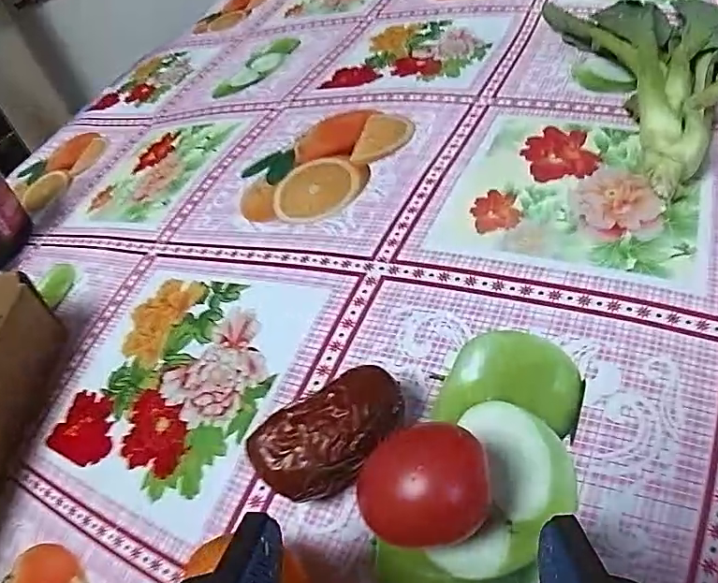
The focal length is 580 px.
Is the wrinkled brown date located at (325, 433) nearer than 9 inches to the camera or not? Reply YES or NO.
YES
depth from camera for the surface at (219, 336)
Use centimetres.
21.0 centimetres
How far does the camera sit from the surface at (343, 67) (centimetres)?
34.7 centimetres
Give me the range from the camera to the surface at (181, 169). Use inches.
12.4 inches
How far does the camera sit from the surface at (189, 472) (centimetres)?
17.3 centimetres
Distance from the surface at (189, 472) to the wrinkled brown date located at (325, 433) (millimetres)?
60 millimetres
